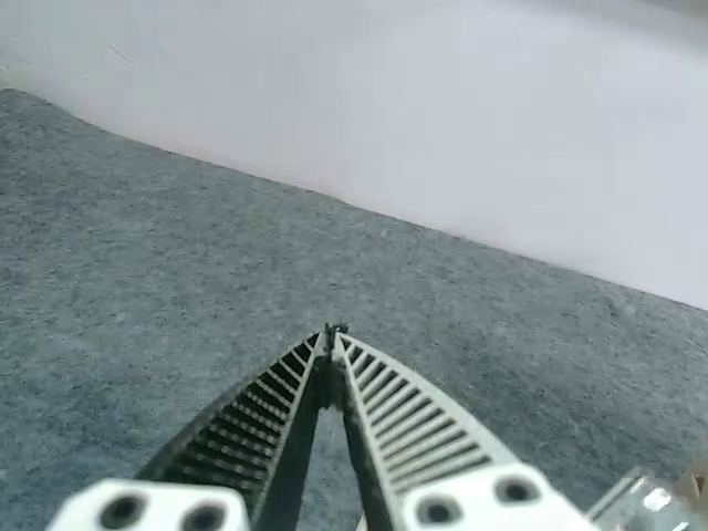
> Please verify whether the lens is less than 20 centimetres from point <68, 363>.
No.
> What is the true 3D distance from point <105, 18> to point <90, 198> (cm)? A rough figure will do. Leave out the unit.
18
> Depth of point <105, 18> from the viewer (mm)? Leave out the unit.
462
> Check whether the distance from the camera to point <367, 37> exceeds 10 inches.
Yes.
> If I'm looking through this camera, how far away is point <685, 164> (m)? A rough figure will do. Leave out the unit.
0.40
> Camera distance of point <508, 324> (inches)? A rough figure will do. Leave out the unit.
16
